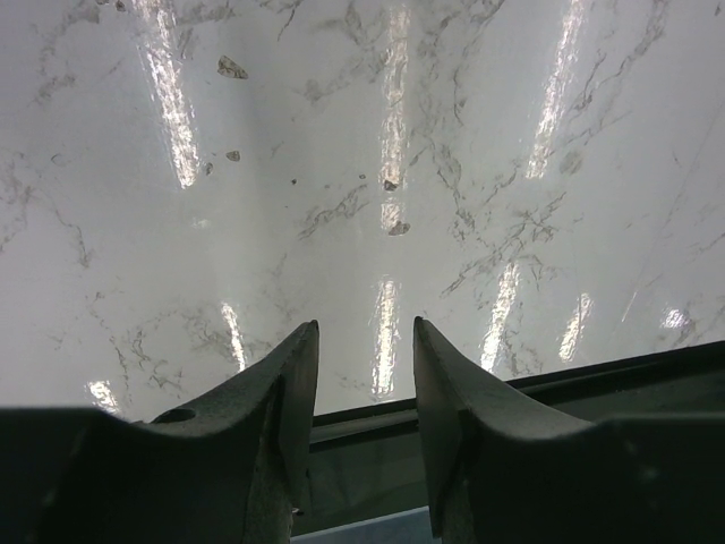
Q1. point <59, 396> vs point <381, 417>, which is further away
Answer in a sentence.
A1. Point <381, 417> sits farther back.

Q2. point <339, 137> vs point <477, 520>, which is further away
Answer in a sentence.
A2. Point <339, 137> sits farther back.

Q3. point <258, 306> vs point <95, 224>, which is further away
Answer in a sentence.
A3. Point <258, 306> sits farther back.

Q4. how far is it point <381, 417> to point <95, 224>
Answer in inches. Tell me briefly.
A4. Best guess: 8.7 inches.

